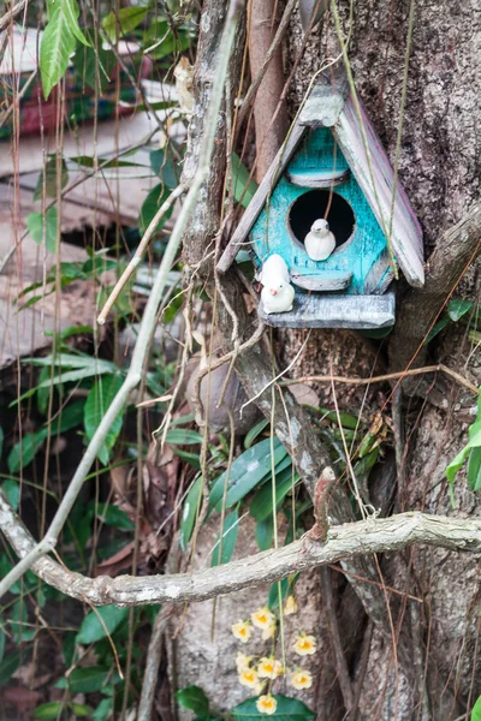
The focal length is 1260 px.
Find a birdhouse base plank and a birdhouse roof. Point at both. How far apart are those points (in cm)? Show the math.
Birdhouse base plank: at (334, 311), depth: about 122.1 cm
Birdhouse roof: at (362, 167), depth: about 117.4 cm
Gap in the image plane: about 13.5 cm
Depth gap = 122.1 - 117.4 = 4.7 cm
Straight-line distance = sqrt(gap in the image plane^2 + depth gap^2) = sqrt(13.5^2 + 4.7^2) = 14.3 cm
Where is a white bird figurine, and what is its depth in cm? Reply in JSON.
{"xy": [275, 286], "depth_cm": 121.0}
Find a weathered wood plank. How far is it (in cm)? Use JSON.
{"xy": [381, 190], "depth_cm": 120.4}
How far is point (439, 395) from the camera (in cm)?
138.2
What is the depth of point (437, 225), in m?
1.322
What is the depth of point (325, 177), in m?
1.210
